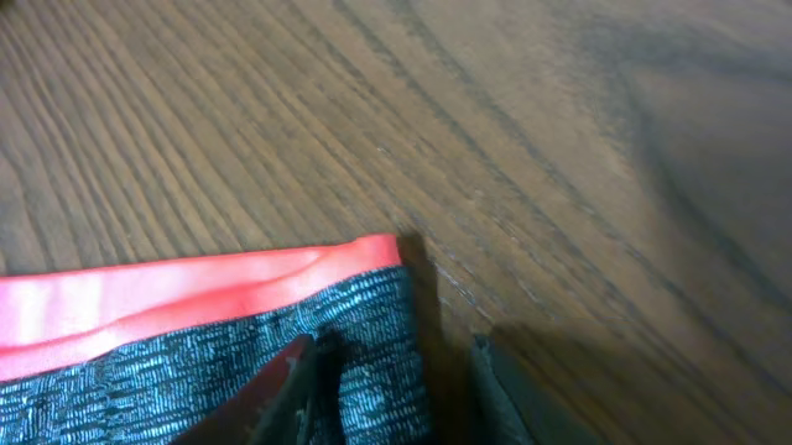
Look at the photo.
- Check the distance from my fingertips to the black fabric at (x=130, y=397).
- The gap is 7 cm.
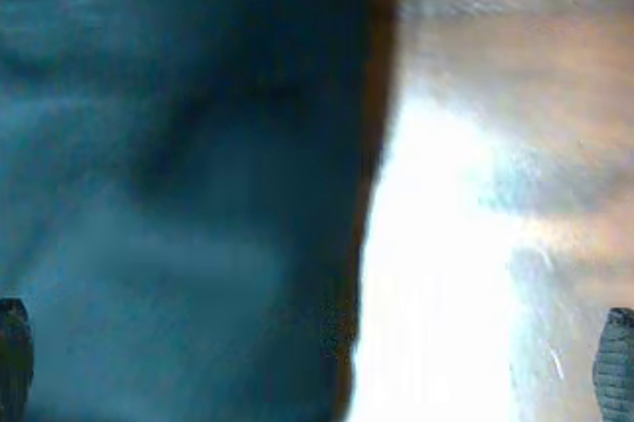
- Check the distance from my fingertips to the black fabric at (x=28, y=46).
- The gap is 8 cm.
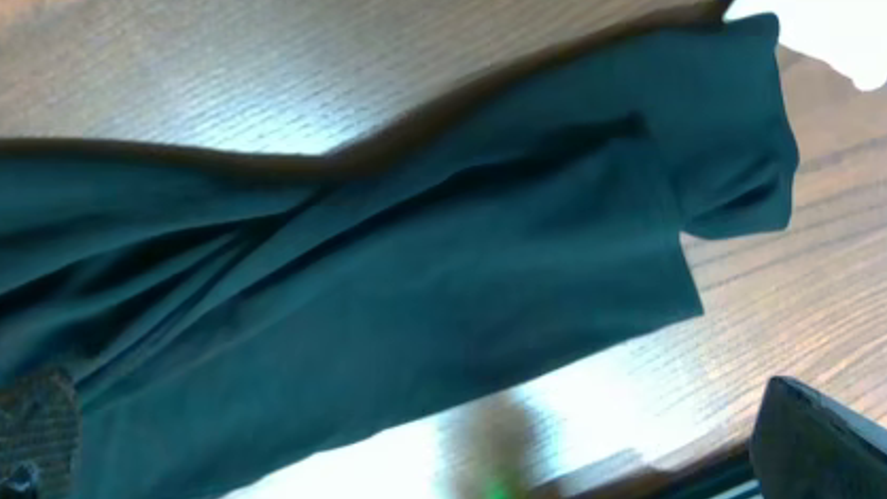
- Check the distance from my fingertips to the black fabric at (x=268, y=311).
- The gap is 24 cm.
